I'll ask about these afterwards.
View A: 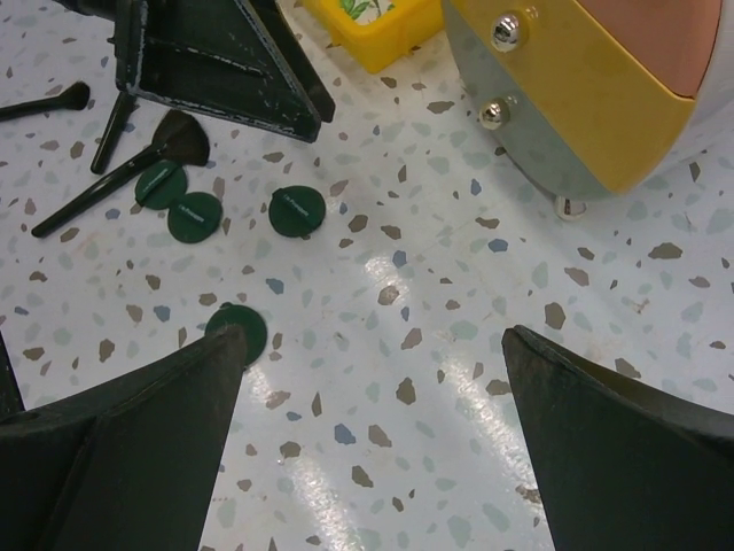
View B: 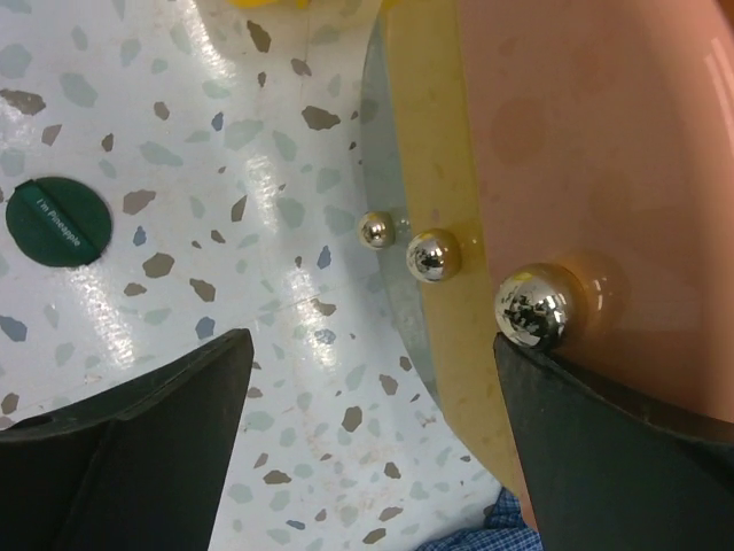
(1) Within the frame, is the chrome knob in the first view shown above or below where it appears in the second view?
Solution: Above.
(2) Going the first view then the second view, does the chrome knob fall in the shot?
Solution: Yes.
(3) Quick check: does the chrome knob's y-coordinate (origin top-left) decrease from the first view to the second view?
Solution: No.
